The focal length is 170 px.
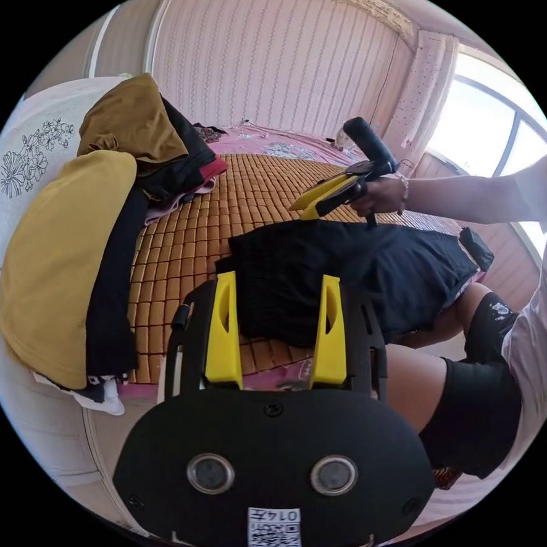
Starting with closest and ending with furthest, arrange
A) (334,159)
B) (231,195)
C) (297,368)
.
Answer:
(297,368)
(231,195)
(334,159)

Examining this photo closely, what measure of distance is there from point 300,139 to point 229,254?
1385mm

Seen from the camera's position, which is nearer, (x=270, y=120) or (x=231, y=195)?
(x=231, y=195)

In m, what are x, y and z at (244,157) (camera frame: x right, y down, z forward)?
(-0.133, -0.509, 0.660)

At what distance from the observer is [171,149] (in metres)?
0.242

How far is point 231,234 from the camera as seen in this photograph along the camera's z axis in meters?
0.340

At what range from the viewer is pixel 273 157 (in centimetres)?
72.9

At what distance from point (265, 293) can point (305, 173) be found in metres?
0.620

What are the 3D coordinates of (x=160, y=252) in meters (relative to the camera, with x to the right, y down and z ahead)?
(-0.218, -0.040, 0.292)

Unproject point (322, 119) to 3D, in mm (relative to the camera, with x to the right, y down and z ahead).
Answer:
(538, -1738, 1440)

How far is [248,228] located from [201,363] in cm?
32.0

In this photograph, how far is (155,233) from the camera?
0.317 meters

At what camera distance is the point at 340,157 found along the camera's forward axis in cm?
100.0

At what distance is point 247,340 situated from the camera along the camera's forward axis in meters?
0.226

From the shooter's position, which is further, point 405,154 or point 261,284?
point 405,154

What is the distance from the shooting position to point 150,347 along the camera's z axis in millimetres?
191

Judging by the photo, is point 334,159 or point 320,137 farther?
point 320,137

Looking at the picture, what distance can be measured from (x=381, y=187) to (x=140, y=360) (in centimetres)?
45.3

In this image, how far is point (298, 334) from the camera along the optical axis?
0.721ft

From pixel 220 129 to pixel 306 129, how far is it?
3.287 ft

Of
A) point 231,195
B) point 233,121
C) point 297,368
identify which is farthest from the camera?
point 233,121

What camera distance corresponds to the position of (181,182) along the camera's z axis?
0.937 feet

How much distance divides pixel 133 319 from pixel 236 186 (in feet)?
1.425
